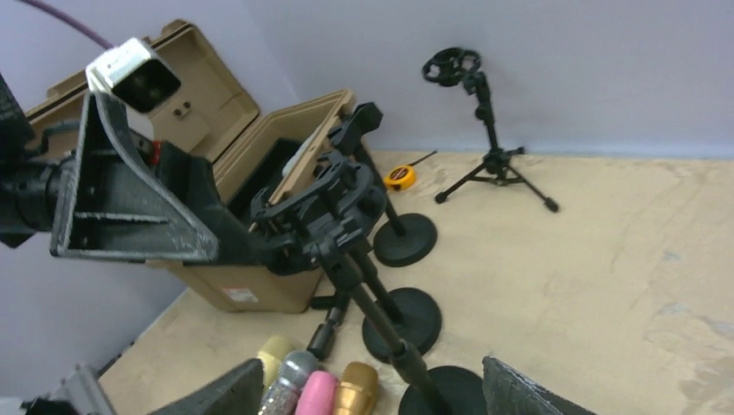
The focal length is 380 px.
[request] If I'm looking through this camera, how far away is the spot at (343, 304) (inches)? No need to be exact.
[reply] 18 inches.
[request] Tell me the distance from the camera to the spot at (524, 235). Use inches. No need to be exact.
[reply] 17 inches.
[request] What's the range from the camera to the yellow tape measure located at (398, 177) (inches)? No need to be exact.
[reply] 22 inches.
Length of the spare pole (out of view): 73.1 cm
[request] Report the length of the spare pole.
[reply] 73.1 cm
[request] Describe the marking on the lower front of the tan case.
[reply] A small whitish label
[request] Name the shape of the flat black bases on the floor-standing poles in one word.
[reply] Round
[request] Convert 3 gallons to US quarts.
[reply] Three gallons is equal to 12 US quarts.
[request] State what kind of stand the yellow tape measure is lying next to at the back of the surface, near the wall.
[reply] The yellow tape measure is lying next to a small black tripod stand.
